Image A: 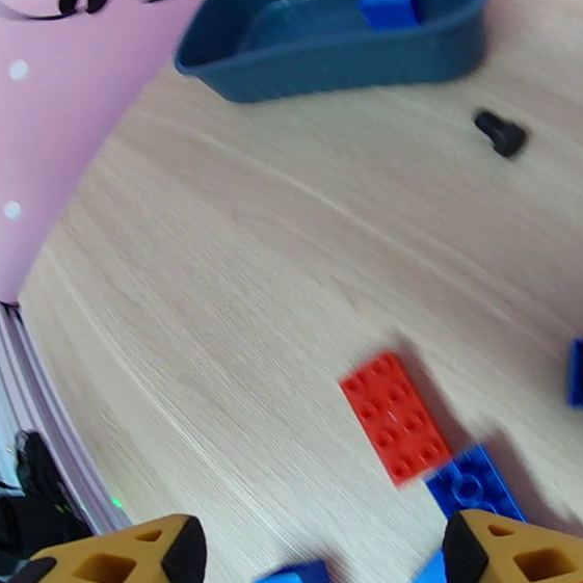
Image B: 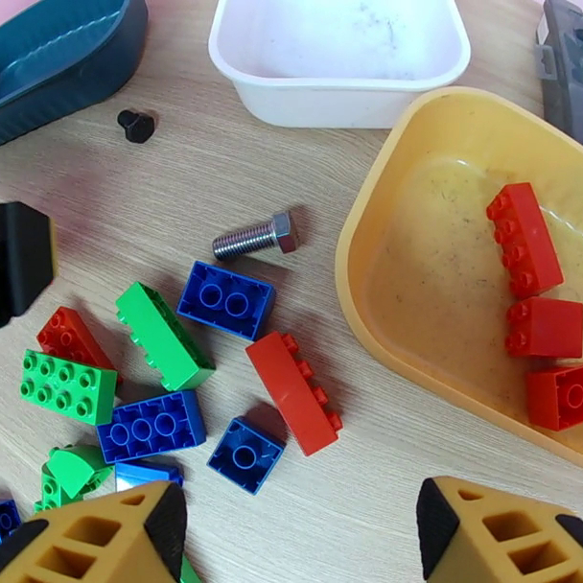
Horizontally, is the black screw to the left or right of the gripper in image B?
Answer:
left
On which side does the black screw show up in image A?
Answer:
right
